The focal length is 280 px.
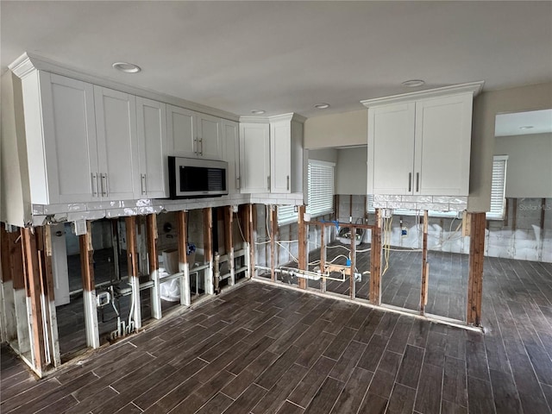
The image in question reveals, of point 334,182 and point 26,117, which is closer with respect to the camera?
point 26,117

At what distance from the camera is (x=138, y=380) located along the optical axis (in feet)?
7.91

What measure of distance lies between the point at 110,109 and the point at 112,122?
0.38 ft

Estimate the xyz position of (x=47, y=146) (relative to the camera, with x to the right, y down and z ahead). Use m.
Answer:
(-1.79, -0.48, 2.19)

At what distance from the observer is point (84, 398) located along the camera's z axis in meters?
2.22

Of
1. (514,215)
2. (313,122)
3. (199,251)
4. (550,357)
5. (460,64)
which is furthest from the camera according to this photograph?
(514,215)

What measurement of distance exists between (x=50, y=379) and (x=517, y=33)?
4415 mm

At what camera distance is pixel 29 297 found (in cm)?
254

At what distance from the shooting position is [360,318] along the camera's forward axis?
3.44 meters

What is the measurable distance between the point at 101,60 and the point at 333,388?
10.5ft

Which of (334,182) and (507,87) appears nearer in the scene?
(507,87)

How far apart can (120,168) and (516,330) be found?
15.1 ft

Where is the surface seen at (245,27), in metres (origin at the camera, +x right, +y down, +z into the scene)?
(-0.19, -1.10, 1.71)

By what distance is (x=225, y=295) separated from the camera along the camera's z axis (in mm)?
4188

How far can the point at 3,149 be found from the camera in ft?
8.27

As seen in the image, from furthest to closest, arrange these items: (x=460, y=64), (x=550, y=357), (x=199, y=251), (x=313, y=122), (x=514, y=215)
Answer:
1. (x=514, y=215)
2. (x=199, y=251)
3. (x=313, y=122)
4. (x=550, y=357)
5. (x=460, y=64)

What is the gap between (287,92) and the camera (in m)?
2.96

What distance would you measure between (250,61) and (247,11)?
65cm

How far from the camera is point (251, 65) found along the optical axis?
88.7 inches

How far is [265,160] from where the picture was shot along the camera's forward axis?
13.5 ft

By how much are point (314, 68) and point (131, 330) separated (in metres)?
3.30

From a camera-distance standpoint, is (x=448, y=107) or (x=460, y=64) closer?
(x=460, y=64)

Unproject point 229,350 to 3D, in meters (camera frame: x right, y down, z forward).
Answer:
(-0.47, 1.45, 2.83)
